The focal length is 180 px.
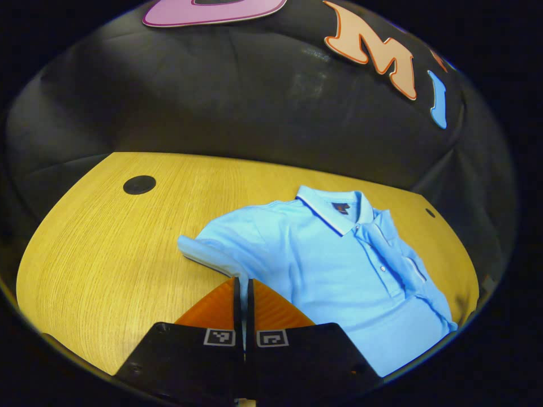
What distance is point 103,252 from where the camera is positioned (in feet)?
0.393

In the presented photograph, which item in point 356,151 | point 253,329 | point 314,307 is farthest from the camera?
point 356,151

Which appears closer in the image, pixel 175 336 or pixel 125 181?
pixel 175 336

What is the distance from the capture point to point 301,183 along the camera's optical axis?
378 mm

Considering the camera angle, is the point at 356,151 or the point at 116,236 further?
the point at 356,151

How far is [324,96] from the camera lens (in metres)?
0.318

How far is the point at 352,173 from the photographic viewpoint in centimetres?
49.4

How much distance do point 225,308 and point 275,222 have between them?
159mm

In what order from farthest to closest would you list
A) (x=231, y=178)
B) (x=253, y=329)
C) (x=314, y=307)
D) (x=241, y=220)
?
(x=231, y=178), (x=241, y=220), (x=314, y=307), (x=253, y=329)

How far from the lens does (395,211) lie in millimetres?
393

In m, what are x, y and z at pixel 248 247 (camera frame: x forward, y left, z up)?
(0.189, 0.024, -0.055)

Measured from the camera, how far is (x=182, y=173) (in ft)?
0.969

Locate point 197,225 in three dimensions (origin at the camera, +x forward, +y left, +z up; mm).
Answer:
(202, 88, -31)

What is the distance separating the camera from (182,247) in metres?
0.152

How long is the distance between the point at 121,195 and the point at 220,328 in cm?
25.3

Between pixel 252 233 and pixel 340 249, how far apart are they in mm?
120

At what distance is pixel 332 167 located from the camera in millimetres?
467

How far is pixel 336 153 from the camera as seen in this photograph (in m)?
0.435

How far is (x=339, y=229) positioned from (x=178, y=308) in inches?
9.10

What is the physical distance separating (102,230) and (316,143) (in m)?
0.453

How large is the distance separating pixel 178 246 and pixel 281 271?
0.353ft

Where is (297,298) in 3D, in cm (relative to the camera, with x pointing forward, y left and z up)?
(15.1, -2.8, -10.2)

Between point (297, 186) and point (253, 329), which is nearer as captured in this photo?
point (253, 329)
